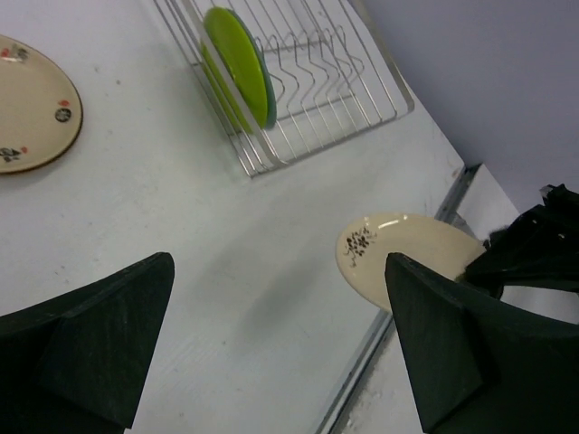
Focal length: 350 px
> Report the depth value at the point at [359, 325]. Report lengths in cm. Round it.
54 centimeters
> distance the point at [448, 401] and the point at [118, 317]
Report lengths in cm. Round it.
9 centimeters
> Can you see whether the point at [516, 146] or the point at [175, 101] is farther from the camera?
The point at [516, 146]
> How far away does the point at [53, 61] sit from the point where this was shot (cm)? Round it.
41 centimeters
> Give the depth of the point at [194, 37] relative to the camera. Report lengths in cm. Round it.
51 centimeters
